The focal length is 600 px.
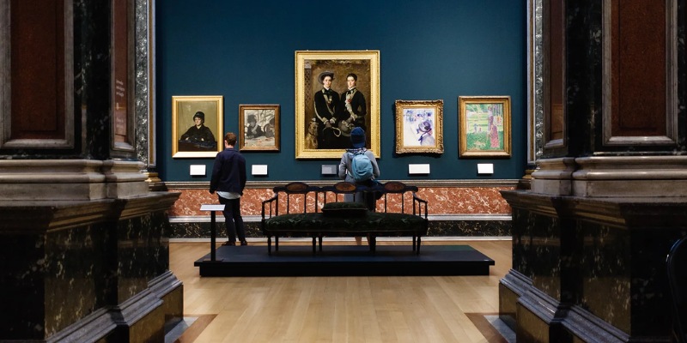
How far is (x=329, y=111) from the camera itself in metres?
11.2

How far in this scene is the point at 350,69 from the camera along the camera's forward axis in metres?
11.1

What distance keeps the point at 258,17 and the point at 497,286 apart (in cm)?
697

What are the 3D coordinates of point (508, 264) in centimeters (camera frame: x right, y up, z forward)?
(227, -128, 827)

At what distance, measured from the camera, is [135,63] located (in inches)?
172

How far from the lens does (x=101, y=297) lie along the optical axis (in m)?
3.75

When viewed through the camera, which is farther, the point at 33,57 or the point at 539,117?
the point at 539,117

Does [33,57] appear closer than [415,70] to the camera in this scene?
Yes

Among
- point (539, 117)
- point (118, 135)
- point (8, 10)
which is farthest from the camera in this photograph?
point (539, 117)

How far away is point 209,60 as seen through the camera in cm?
1126

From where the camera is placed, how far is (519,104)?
37.0 ft

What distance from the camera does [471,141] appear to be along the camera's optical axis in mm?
11203

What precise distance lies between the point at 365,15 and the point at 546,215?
7.96m

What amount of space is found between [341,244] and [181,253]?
265 centimetres

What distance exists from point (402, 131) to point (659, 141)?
305 inches

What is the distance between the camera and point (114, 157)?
394 cm

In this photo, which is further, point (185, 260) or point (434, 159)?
point (434, 159)

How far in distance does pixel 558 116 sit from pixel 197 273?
528cm

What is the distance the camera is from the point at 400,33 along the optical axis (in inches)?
442

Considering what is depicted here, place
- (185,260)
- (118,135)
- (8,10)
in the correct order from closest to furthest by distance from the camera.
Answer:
1. (8,10)
2. (118,135)
3. (185,260)

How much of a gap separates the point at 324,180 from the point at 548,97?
23.6ft

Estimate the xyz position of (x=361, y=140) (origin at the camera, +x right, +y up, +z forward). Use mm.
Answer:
(263, 447, 8586)

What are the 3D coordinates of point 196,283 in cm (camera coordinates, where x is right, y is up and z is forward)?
(-173, -132, 708)
